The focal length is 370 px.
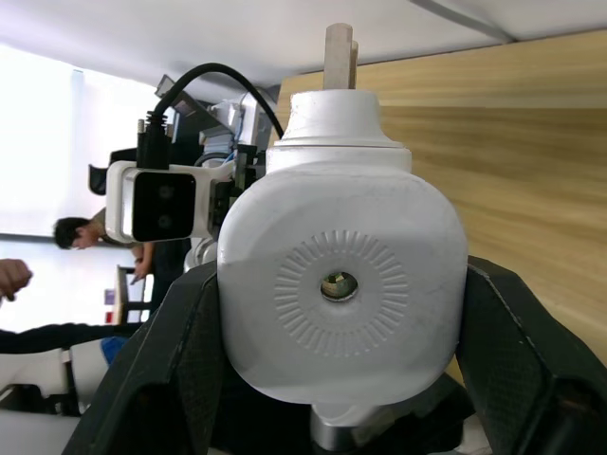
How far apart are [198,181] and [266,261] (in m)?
0.172

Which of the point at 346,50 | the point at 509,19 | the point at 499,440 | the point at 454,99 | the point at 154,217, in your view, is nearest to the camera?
the point at 499,440

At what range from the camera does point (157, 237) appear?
8.86 inches

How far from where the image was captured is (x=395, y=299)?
82 millimetres

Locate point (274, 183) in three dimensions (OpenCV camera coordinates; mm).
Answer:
(-7, -9, 80)

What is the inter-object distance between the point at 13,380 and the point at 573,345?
1.380 feet

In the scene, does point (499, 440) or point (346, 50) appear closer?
point (499, 440)

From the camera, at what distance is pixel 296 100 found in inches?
3.67

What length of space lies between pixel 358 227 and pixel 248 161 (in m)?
0.177

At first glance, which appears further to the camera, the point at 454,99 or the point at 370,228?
the point at 454,99

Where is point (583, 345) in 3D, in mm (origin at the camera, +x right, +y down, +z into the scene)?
(47, 20, 62)

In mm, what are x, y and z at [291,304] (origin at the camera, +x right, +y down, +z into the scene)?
(-3, 17, 82)

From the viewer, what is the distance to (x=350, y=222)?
0.079m

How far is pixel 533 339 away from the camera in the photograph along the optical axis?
0.200ft

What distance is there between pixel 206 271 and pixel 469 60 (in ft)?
1.404

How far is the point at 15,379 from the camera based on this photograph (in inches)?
12.86

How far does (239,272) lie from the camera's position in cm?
8.1

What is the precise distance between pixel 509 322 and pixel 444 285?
0.017 meters

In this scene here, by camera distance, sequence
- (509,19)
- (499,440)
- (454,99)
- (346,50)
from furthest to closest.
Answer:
(454,99) → (509,19) → (346,50) → (499,440)

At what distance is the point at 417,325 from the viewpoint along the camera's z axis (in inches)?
3.28

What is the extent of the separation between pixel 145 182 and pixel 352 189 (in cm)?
16.8

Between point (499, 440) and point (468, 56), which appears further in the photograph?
point (468, 56)

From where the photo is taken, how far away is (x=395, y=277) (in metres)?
0.081
